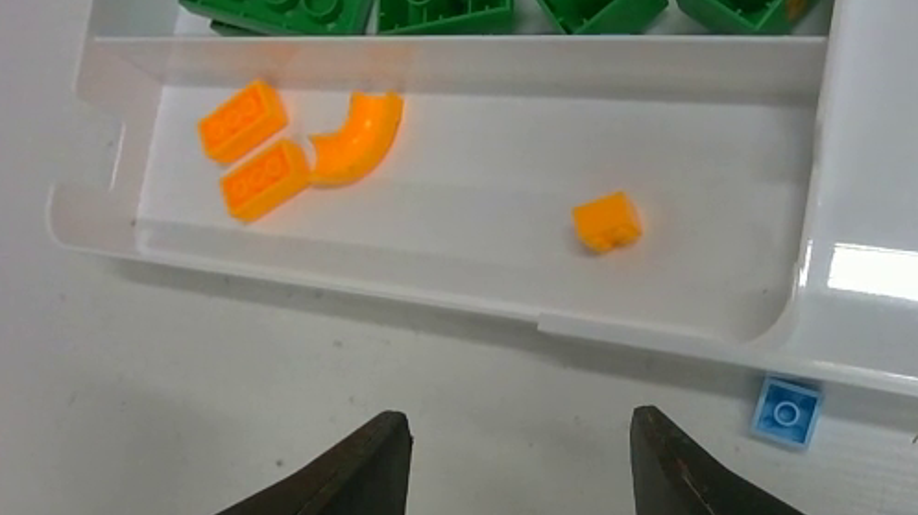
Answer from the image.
I need to line up with the white tray located at (x=412, y=261). How far sideways? (in mm) Use signs: + is right. -> -39
How far is the white tray located at (x=412, y=261) from me, looking through this camera? (in mm) -> 248
